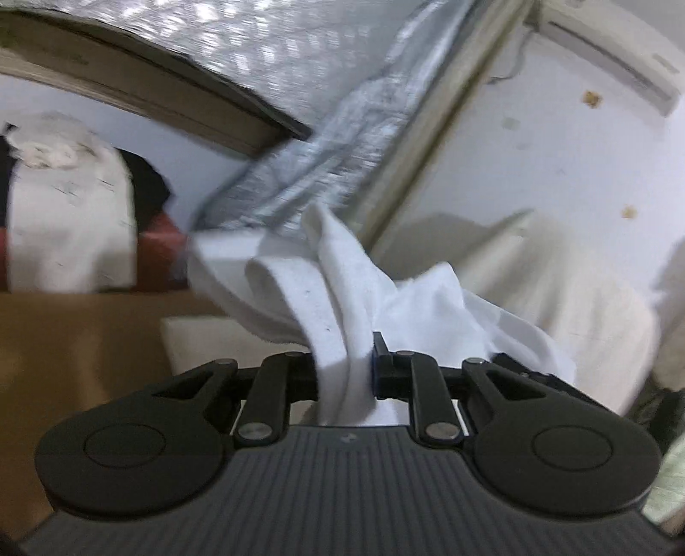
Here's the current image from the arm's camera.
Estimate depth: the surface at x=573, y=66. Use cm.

96.2 centimetres

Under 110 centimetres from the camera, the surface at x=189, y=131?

yes

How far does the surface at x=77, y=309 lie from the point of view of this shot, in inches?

11.8 inches

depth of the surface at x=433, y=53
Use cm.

78.5 centimetres

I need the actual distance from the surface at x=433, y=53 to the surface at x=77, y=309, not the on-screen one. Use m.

1.064 metres

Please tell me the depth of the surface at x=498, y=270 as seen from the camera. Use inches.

34.3 inches

